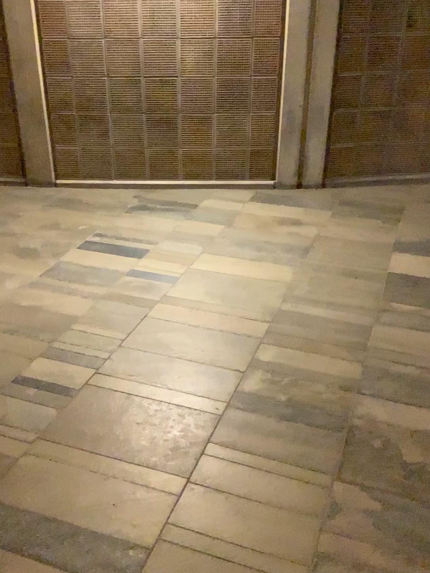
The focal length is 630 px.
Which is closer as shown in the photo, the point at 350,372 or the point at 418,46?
the point at 350,372

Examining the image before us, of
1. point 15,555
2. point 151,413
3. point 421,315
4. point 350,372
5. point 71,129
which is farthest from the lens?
point 71,129

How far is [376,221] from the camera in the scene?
4.25m

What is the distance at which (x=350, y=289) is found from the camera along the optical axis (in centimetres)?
337

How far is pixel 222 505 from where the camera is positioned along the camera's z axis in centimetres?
203

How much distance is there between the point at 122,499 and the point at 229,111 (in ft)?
10.6

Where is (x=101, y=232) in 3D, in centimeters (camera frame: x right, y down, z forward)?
(-73, -34, 403)

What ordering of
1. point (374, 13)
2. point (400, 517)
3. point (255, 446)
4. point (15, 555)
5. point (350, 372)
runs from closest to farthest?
1. point (15, 555)
2. point (400, 517)
3. point (255, 446)
4. point (350, 372)
5. point (374, 13)

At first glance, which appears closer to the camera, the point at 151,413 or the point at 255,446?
the point at 255,446

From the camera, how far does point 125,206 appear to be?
175 inches

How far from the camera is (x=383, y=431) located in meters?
2.36

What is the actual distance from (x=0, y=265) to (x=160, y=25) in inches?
78.8

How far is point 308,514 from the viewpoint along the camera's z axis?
200cm

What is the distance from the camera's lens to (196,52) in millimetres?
4360

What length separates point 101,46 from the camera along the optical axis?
171 inches

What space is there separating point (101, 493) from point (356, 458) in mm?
886

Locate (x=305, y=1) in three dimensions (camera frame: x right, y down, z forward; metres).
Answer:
(0.60, -1.90, 4.20)

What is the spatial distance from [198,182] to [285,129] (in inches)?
29.4

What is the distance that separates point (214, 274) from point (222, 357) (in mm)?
816

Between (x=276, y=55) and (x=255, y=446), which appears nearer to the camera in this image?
(x=255, y=446)

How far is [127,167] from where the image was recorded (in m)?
4.78

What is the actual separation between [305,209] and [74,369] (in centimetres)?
230

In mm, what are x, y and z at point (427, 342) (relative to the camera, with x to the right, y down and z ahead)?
(963, 254, 2905)
